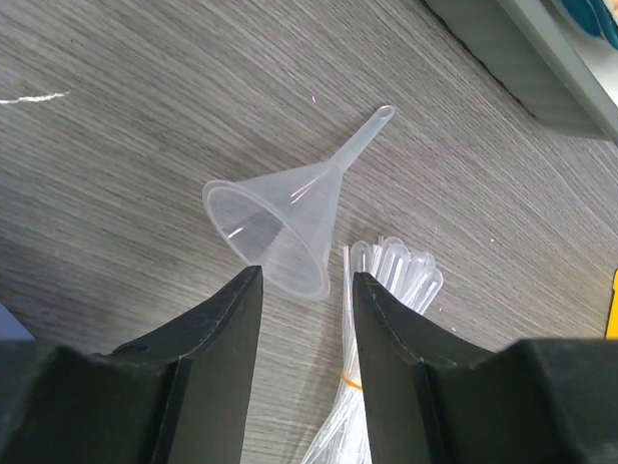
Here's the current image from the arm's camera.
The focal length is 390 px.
Does pixel (215, 372) appear deeper in the image than pixel (457, 330)?
Answer:
No
Does pixel (212, 42) appear deeper in the image than pixel (612, 301)?
Answer:
No
Does pixel (403, 241) appear deeper in the image than pixel (134, 55)?
Answer:
Yes
Estimate depth: pixel (161, 114).
Answer:
About 15.9 cm
